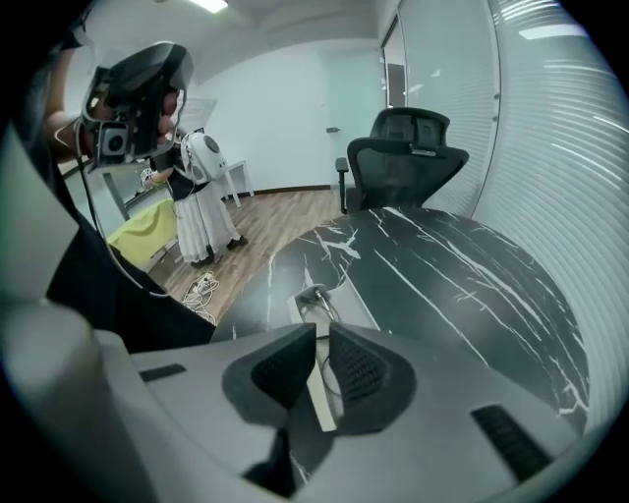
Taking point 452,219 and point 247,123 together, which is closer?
point 452,219

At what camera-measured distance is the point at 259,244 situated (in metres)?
1.57

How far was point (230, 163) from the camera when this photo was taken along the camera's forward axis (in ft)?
8.12

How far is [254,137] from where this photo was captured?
217.1 centimetres

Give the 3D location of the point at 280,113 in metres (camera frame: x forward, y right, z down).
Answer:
(1.891, -0.616, -2.232)

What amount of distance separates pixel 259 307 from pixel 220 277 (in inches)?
52.14

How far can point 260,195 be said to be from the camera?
2.81 metres

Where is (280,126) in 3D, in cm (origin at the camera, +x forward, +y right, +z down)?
(202.6, -62.9, -206.3)

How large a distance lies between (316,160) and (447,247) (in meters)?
2.60

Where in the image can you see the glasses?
(315, 294)

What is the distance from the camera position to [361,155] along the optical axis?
0.51 m

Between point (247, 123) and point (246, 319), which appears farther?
point (247, 123)

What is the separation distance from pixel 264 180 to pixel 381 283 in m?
3.05

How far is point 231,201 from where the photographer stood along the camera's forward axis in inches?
110.92

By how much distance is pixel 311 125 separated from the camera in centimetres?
197.8

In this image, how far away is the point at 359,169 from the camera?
1.926ft

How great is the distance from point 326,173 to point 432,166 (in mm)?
2270
